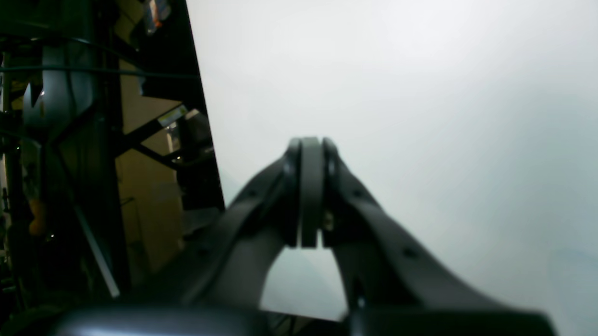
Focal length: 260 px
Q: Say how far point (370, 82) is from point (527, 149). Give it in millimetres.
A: 131
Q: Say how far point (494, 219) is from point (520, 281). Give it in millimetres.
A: 44
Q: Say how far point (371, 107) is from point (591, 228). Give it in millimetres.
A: 172
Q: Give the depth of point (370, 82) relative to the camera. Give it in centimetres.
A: 24.1
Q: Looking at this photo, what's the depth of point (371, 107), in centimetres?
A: 24.2
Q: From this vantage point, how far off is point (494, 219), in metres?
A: 0.185
